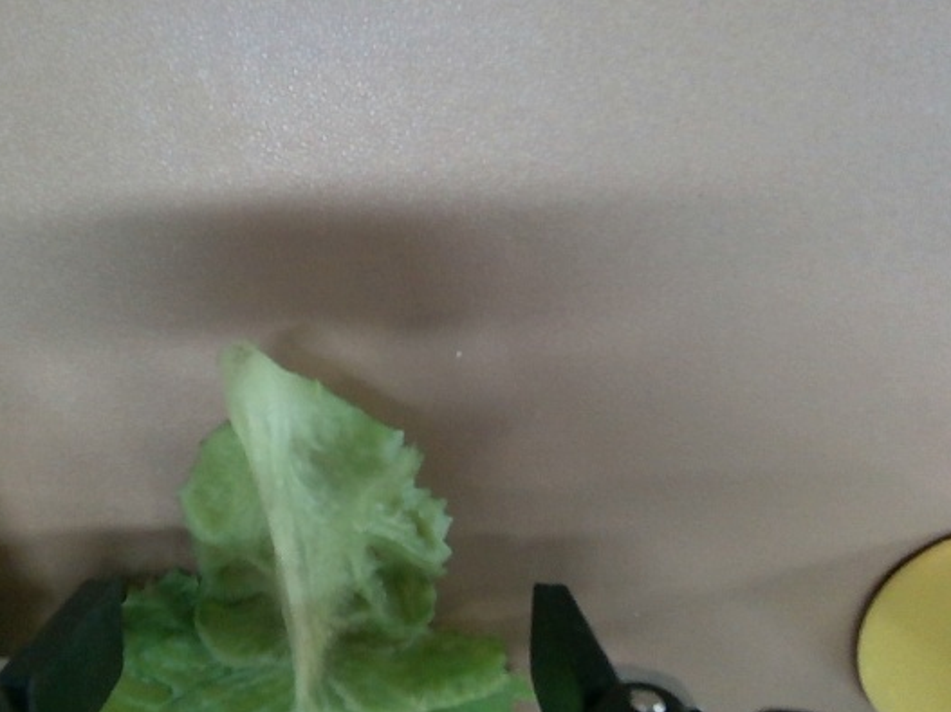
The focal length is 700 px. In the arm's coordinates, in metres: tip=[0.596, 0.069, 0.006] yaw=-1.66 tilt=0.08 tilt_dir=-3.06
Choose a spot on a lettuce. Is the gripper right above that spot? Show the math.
Lettuce: pixel (293, 660)
Where the gripper would land: (333, 601)
Offset right in the picture: about -0.009 m
Offset up in the picture: about -0.010 m
Picture right, in the arm's axes = (cos(yaw), sin(yaw)) = (cos(-1.66), sin(-1.66)) = (-0.089, -0.996)
Picture up, in the arm's axes = (-sin(yaw), cos(yaw)) = (0.996, -0.089)
Move = offset right * picture right + offset up * picture up = -0.009 * (-0.089, -0.996) + (-0.010) * (0.996, -0.089) = (-0.009, 0.010) m
Target = tip + move = (0.596, 0.069) + (-0.009, 0.010) = (0.587, 0.079) m
Distance to move = sqrt((-0.009)^2 + 0.010^2) = 0.013 m
Lined up (within 0.02 m)? 0.013 < 0.02, so yes
